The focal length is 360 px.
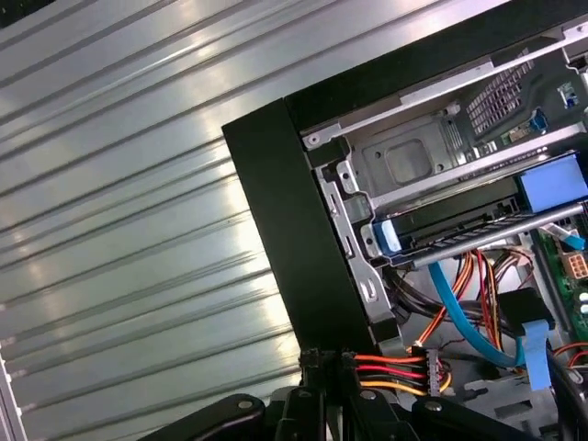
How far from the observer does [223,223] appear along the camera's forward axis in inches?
14.49

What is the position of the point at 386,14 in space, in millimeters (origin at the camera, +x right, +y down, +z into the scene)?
(87, -198, 338)

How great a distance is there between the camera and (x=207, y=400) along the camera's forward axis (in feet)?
1.21

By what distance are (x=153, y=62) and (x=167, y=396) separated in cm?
34.9

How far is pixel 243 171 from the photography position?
18.3 centimetres

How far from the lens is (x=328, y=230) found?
6.97 inches

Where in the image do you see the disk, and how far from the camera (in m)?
[458,225], 0.186 m

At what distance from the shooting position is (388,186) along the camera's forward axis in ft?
1.11

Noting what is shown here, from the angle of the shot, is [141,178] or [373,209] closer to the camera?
[373,209]

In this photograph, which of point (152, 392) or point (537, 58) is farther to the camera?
point (152, 392)

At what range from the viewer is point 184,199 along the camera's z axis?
37.4 cm

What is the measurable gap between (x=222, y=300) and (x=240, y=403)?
27.1 cm

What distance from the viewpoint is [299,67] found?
35.2 centimetres

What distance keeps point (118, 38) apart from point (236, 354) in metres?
0.35

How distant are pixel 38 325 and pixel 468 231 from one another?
17.62 inches

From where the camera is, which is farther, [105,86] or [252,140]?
[105,86]

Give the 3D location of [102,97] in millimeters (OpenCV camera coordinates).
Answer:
(-205, -136, 385)

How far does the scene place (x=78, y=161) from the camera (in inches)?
15.52
